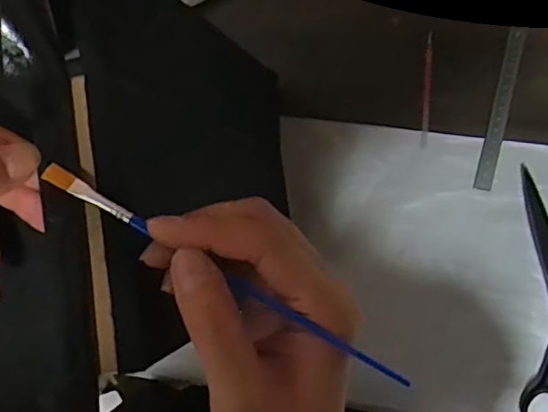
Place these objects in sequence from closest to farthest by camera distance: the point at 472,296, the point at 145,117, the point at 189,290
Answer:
the point at 189,290, the point at 472,296, the point at 145,117

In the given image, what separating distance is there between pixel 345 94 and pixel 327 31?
0.064m

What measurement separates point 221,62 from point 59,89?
1.128 ft

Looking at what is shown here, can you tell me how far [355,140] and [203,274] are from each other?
354mm

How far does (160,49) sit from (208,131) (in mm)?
94

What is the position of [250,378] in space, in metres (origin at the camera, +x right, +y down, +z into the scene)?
(-0.009, 0.063, 0.212)

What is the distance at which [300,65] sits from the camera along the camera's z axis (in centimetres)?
55.6

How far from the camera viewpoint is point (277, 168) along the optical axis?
566 mm

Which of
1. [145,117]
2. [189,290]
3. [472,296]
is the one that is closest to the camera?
[189,290]

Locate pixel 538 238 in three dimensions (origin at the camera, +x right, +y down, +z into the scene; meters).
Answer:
(0.233, 0.029, 0.511)

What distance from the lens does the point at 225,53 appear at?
0.568m

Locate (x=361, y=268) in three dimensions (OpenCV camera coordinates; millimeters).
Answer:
(82, 58, 540)

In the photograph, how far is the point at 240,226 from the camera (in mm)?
223

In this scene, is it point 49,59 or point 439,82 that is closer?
point 49,59

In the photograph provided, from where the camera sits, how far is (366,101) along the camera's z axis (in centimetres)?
54.3

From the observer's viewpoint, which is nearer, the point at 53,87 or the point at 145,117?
the point at 53,87

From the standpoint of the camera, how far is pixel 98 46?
577 mm

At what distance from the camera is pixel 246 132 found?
1.875 ft

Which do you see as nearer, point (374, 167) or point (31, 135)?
point (31, 135)

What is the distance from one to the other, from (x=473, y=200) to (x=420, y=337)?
134mm

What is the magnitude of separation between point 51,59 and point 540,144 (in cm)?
43.0

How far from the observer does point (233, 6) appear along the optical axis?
22.23 inches

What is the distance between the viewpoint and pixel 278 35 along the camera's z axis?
0.560m
